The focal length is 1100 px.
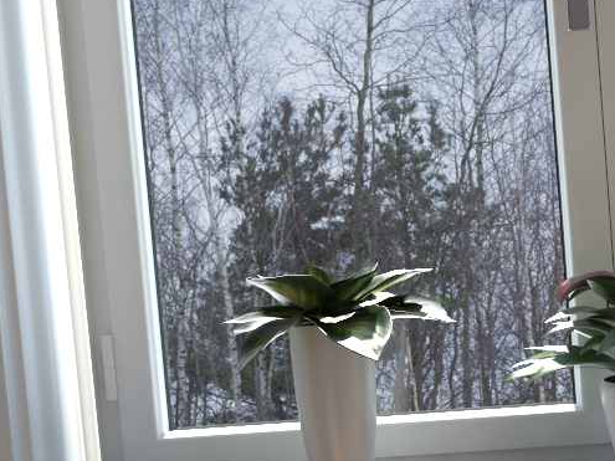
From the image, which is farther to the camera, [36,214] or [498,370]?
[498,370]

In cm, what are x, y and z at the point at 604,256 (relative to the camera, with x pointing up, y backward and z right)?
(-3, -149, 41)

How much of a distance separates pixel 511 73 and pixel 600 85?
13 centimetres

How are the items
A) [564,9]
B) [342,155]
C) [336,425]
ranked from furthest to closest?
[342,155] → [564,9] → [336,425]

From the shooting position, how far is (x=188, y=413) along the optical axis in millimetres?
1646

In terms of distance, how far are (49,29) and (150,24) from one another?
326 mm

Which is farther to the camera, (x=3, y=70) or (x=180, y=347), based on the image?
(x=180, y=347)

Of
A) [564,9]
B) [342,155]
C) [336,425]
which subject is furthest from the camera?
[342,155]

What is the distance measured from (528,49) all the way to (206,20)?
468 mm

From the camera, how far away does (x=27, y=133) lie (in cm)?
136

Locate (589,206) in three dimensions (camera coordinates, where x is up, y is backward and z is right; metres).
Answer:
(0.03, -1.50, 0.39)

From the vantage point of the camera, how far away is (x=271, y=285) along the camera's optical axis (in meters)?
1.29

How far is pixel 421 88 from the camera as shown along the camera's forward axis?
1.58m

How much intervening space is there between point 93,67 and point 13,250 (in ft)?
1.30

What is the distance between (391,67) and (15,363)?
2.16ft

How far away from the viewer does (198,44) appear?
5.42ft

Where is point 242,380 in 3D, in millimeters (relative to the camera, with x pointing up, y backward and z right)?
(-221, -1629, -94)

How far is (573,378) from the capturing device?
1534 millimetres

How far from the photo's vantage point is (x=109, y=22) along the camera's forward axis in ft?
5.37

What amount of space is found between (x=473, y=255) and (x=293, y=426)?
358 mm

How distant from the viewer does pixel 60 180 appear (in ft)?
4.41

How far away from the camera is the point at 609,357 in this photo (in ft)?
4.40

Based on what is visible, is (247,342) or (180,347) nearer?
(247,342)
